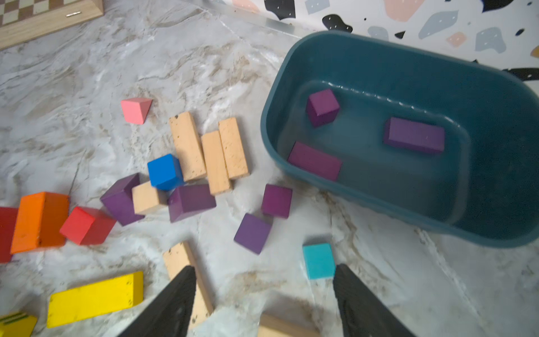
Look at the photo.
fingertip-to-teal cube distance ... 11.8 cm
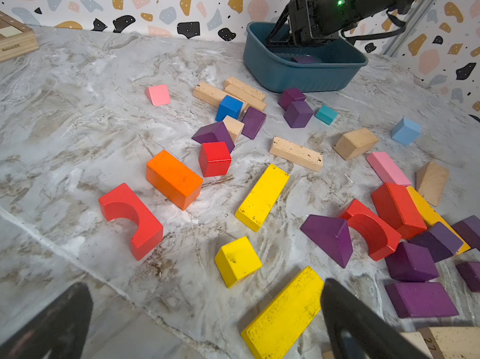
fingertip-to-natural-wood block near 451,343 distance ... 26.3 cm
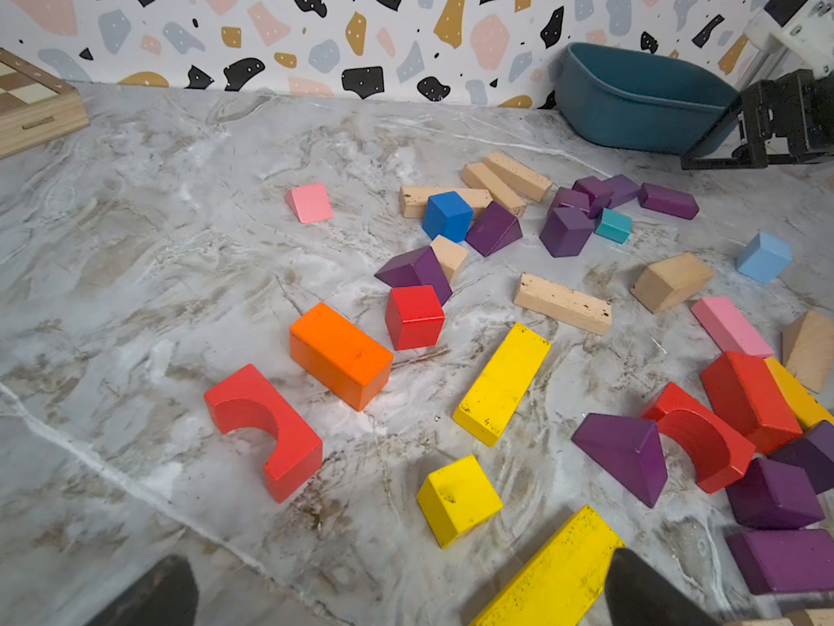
fingertip-to-long yellow bar distance ... 12.7 cm
